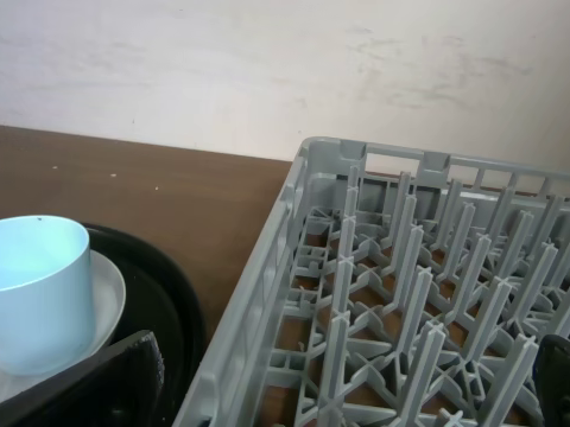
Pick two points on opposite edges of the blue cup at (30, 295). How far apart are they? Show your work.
True size ≈ 10.0 cm
Opposite edges: (30, 216), (30, 374)
Apparent size = 374 - 216 = 158 px
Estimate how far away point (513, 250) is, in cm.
37.6
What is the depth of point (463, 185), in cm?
46.5
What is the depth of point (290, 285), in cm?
34.5
